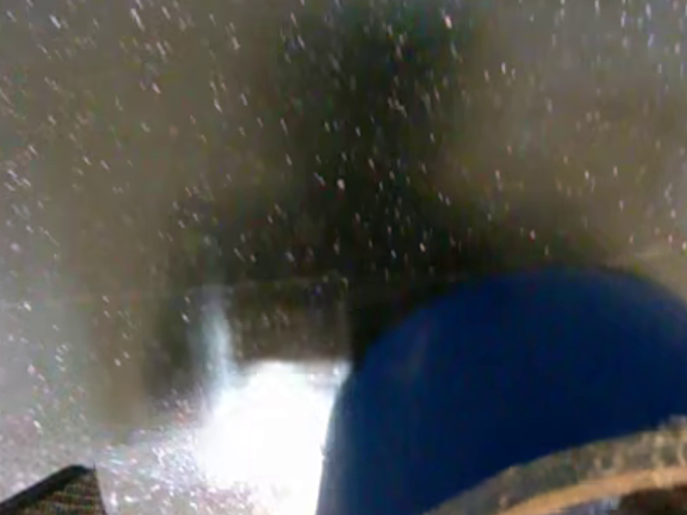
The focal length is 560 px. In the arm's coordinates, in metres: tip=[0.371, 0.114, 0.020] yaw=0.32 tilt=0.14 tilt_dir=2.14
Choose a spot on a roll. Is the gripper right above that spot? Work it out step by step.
Roll: at (534, 386)
Going straight down, the gripper lands at: (367, 424)
Gap right in the image ≈ 0.021 m
Gap up in the image ≈ 0.031 m
Image right, in the arm's axes = (cos(yaw), sin(yaw)) = (cos(0.32), sin(0.32)) = (0.949, 0.315)
Image up, in the arm's axes = (-sin(yaw), cos(yaw)) = (-0.315, 0.949)
Move = gap right × image right + gap up × image up = 0.021 × (0.949, 0.315) + 0.031 × (-0.315, 0.949) = (0.010, 0.036) m
Target = tip + move = (0.371, 0.114) + (0.010, 0.036) = (0.381, 0.150) m
Length of the move = √(0.010² + 0.036²) = 0.037 m
Lined up (within 0.02 m)? 0.037 ≥ 0.02, so no
